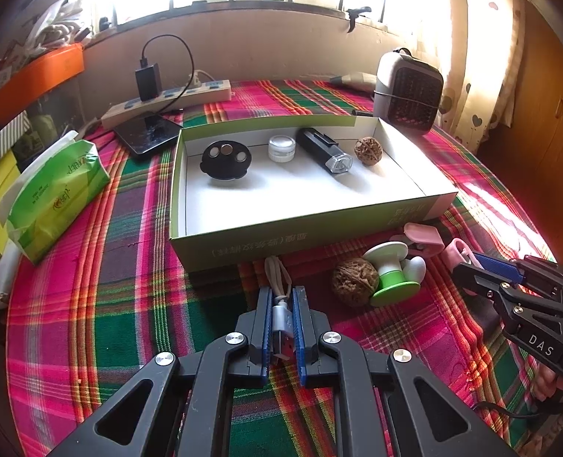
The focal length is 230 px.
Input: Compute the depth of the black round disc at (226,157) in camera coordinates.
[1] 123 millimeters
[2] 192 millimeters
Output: [2]
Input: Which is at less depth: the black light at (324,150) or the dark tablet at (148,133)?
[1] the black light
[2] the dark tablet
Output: [1]
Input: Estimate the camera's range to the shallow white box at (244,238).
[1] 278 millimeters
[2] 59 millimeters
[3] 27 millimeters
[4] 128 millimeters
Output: [4]
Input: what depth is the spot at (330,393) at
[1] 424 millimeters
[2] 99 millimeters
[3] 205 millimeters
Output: [2]
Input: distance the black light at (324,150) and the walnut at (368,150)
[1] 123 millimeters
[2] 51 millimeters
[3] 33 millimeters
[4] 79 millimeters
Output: [2]
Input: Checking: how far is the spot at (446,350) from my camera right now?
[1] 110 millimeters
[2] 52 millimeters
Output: [1]
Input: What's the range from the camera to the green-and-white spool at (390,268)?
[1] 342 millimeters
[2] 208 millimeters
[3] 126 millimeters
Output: [3]
